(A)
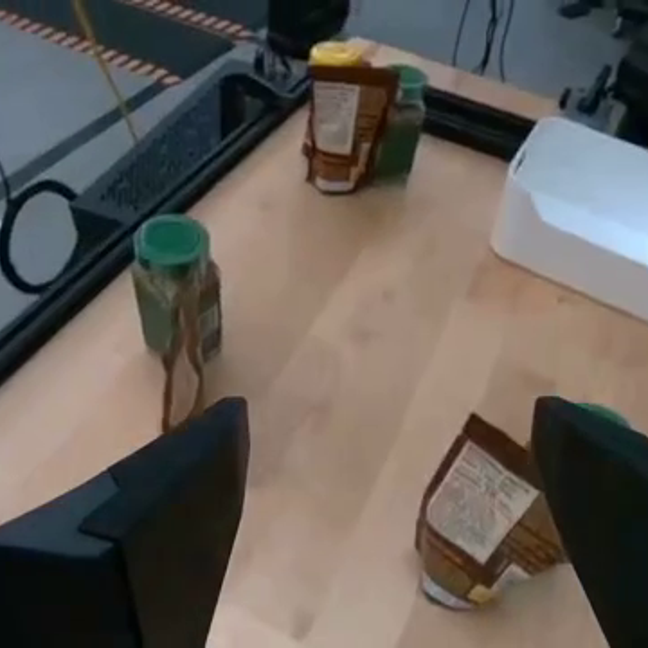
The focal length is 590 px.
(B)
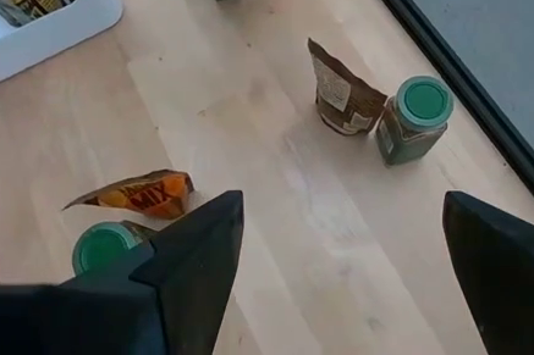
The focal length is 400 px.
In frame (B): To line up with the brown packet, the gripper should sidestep right.
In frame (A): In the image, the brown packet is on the right.
